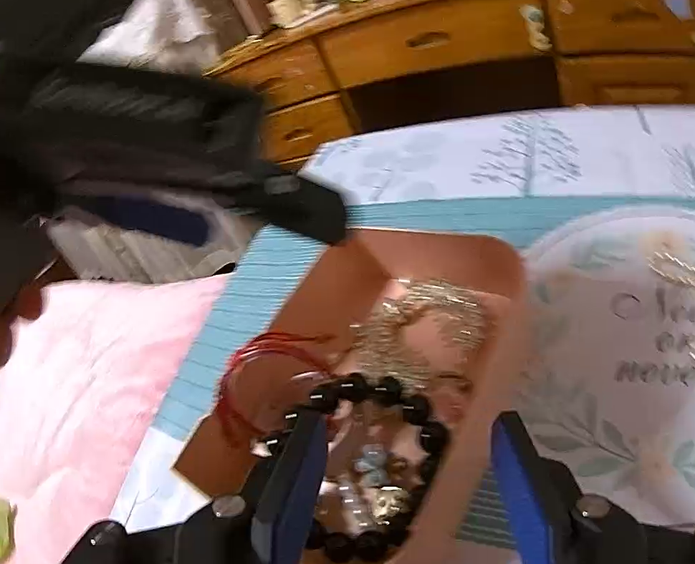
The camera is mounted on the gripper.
<question>Please tell me the depth of pixel 349,507 as seen from the camera. I need it in inches. Format: JSON</question>
<answer>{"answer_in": 7.4}</answer>
<question>Quick one: depth of pixel 199,486, in inches? Format: JSON</question>
<answer>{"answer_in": 8.0}</answer>
<question>How far is pixel 562,403 from me, looking through this camera, in inches? Format: JSON</question>
<answer>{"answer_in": 7.2}</answer>
<question>From this vantage point, how far off is pixel 204,56, in inches? Format: JSON</question>
<answer>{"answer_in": 45.0}</answer>
